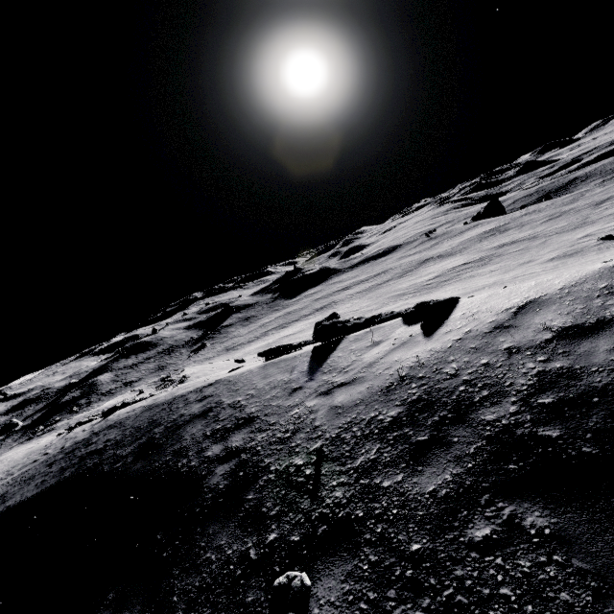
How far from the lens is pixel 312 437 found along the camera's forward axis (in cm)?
491

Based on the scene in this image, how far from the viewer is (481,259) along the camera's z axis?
50906 millimetres

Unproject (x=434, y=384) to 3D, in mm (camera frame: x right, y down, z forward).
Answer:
(1807, 1098, 4363)

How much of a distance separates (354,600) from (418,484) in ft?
3.72

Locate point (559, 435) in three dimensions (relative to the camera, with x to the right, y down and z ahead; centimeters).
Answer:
(232, 117, 281)

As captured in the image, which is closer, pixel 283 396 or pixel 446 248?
pixel 283 396

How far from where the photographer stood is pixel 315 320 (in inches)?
2328

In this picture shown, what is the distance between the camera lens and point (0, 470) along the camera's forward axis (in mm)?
17156

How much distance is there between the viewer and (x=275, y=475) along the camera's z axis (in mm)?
4609

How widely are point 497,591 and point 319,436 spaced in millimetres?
2918

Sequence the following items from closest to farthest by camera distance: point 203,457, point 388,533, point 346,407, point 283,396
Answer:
point 388,533 → point 346,407 → point 203,457 → point 283,396

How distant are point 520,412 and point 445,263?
6428 centimetres

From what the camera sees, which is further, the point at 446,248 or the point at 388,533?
the point at 446,248

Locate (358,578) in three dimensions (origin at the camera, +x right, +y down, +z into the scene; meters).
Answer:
(0.45, 2.38, 2.70)

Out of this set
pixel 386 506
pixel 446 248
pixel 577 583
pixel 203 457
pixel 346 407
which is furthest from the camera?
pixel 446 248

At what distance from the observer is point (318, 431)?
16.3 ft

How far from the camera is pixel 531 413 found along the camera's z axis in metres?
3.15

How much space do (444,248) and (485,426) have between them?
85.3m

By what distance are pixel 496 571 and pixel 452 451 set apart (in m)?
1.11

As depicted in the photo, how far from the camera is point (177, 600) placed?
3727mm

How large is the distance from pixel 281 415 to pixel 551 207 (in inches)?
3558

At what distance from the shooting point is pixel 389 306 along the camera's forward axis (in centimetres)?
4294

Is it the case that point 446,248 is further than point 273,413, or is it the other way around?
point 446,248
